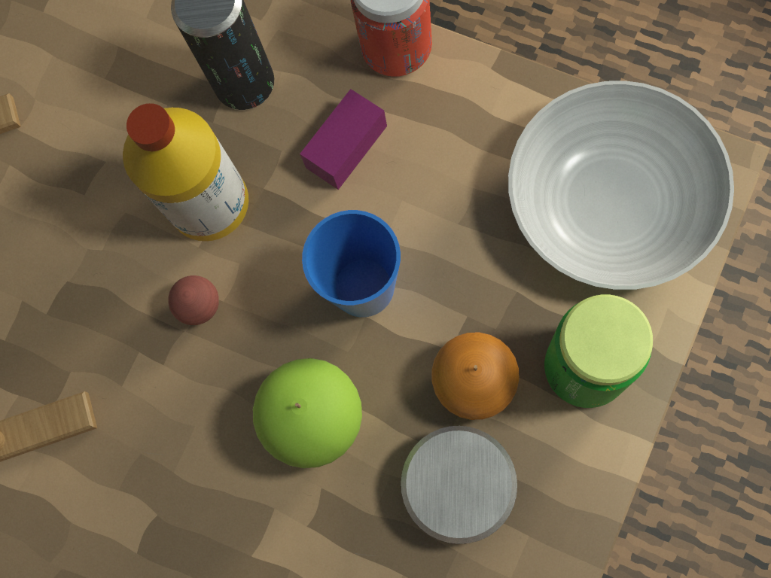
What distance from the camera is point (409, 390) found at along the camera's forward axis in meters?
0.758

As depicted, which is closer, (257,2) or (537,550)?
(537,550)

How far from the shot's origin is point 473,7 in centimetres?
184.2

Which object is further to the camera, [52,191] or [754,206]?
[754,206]

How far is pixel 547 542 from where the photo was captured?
0.721m

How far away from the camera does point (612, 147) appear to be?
789mm

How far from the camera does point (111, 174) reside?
82.4 centimetres

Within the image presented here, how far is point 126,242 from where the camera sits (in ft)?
2.648

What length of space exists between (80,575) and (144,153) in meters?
0.329

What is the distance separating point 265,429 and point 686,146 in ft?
1.299

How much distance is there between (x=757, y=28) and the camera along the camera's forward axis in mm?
1785

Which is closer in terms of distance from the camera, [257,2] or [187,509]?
[187,509]

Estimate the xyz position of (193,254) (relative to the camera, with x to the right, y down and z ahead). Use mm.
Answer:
(-160, -28, 800)

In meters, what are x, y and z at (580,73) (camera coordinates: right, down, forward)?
(0.361, -0.401, 1.791)

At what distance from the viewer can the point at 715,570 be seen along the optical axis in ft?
5.114

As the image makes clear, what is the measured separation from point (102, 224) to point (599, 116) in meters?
0.421

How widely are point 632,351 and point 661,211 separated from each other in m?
0.182
